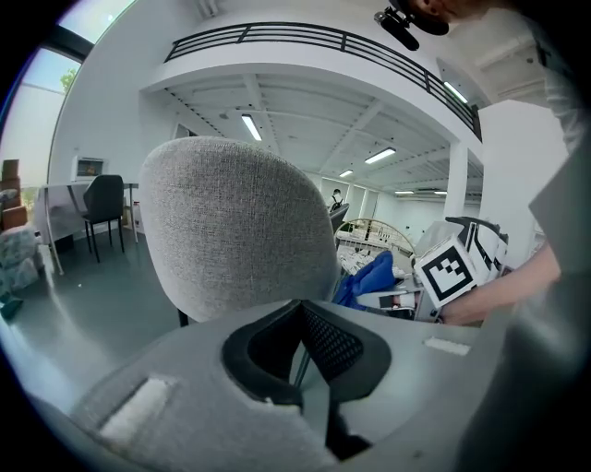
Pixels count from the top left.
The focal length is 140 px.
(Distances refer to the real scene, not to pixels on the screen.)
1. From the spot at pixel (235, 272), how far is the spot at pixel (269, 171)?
10.9 cm
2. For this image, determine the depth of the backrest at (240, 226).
12.3 cm
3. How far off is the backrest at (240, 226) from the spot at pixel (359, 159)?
494.2 cm
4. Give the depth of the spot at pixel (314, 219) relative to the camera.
14.9 cm
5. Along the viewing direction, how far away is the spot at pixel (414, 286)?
16.1 cm
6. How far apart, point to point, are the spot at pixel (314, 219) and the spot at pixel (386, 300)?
17.1 cm
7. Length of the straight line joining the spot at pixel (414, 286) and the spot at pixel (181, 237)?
30.1 cm
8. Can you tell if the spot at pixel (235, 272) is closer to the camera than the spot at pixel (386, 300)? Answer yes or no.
Yes
